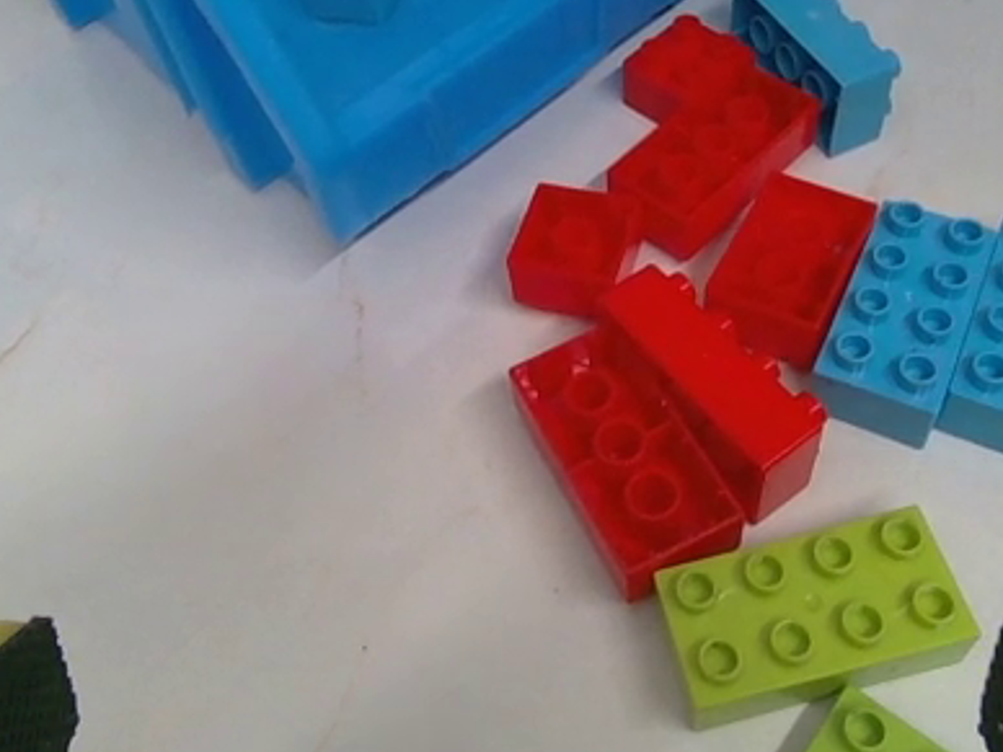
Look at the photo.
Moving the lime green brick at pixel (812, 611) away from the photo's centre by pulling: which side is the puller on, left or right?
right
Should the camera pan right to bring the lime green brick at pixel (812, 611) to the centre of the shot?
yes
